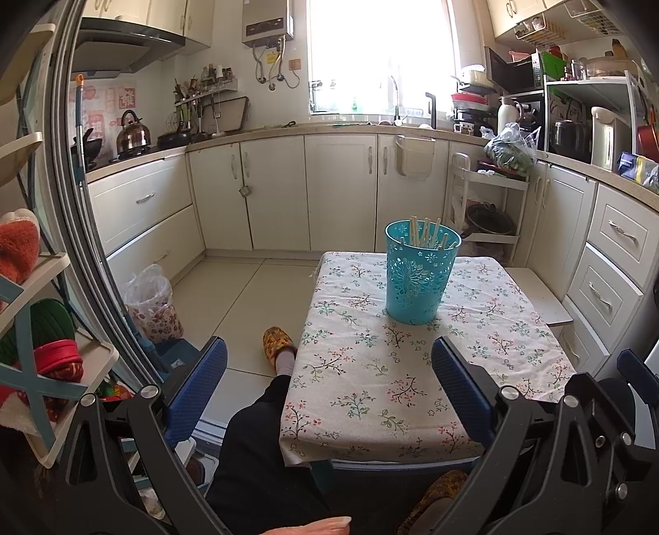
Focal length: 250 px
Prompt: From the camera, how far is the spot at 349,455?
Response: 25.1 cm

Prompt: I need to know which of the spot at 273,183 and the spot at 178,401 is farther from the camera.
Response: The spot at 273,183

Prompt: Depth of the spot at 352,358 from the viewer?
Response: 37.2 cm

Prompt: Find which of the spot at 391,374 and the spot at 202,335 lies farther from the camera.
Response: The spot at 202,335

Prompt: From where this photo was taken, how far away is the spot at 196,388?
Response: 8.0 cm

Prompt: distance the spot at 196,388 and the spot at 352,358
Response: 31.9 cm

